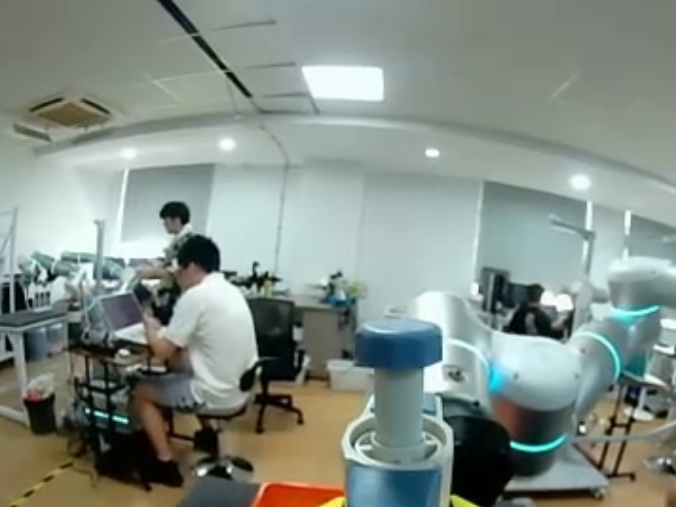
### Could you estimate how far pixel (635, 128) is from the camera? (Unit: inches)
Approximately 102.0in.

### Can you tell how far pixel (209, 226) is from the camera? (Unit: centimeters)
Approximately 553.5cm.

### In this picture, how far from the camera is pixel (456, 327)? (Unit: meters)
Approximately 0.409m.

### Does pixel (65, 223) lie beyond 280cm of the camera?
Yes.

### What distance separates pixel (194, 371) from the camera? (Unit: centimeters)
Approximately 181.1cm.

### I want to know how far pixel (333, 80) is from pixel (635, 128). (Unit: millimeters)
Approximately 2455mm.

